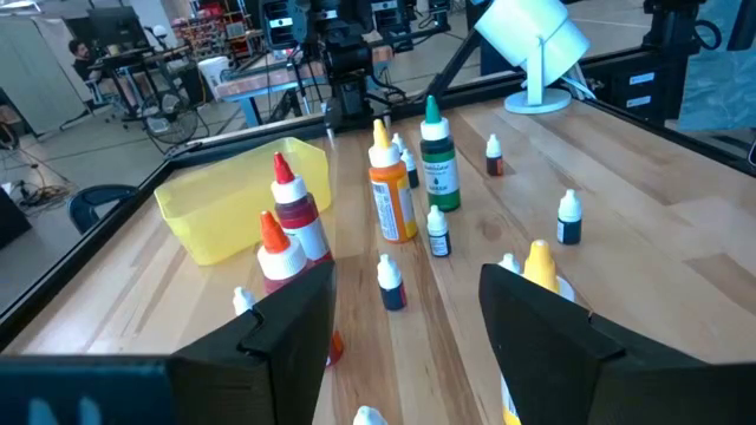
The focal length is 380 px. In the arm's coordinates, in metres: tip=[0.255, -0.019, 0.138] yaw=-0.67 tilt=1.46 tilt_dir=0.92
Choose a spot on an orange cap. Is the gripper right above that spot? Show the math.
Orange cap: at (277, 242)
Where the gripper would land: below the picture
Error right in the picture ≈ -0.083 m
Error up in the picture ≈ 0.111 m
Picture right, in the arm's axes = (cos(yaw), sin(yaw)) = (cos(-0.67), sin(-0.67)) = (0.784, -0.621)
Picture up, in the arm's axes = (-sin(yaw), cos(yaw)) = (0.621, 0.784)
Move = error right × picture right + error up × picture up = -0.083 × (0.784, -0.621) + 0.111 × (0.621, 0.784) = (0.004, 0.139) m
Goal = tip + move = (0.255, -0.019) + (0.004, 0.139) = (0.259, 0.120) m
Distance to move = √(0.004² + 0.139²) = 0.139 m
Lined up (within 0.02 m)? 0.139 ≥ 0.02, so no
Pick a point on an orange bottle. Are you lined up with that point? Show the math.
Orange bottle: at (390, 178)
Where the gripper would land: below the picture
Error right in the picture ≈ -0.014 m
Error up in the picture ≈ 0.238 m
Picture right, in the arm's axes = (cos(yaw), sin(yaw)) = (cos(-0.67), sin(-0.67)) = (0.784, -0.621)
Picture up, in the arm's axes = (-sin(yaw), cos(yaw)) = (0.621, 0.784)
Move = error right × picture right + error up × picture up = -0.014 × (0.784, -0.621) + 0.238 × (0.621, 0.784) = (0.137, 0.195) m
Goal = tip + move = (0.255, -0.019) + (0.137, 0.195) = (0.392, 0.176) m
Distance to move = √(0.137² + 0.195²) = 0.238 m
Lined up (within 0.02 m)? 0.238 ≥ 0.02, so no
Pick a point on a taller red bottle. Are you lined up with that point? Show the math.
Taller red bottle: at (298, 216)
Where the gripper would land: below the picture
Error right in the picture ≈ -0.090 m
Error up in the picture ≈ 0.185 m
Picture right, in the arm's axes = (cos(yaw), sin(yaw)) = (cos(-0.67), sin(-0.67)) = (0.784, -0.621)
Picture up, in the arm's axes = (-sin(yaw), cos(yaw)) = (0.621, 0.784)
Move = error right × picture right + error up × picture up = -0.090 × (0.784, -0.621) + 0.185 × (0.621, 0.784) = (0.044, 0.201) m
Goal = tip + move = (0.255, -0.019) + (0.044, 0.201) = (0.299, 0.182) m
Distance to move = √(0.044² + 0.201²) = 0.206 m
Lined up (within 0.02 m)? 0.206 ≥ 0.02, so no
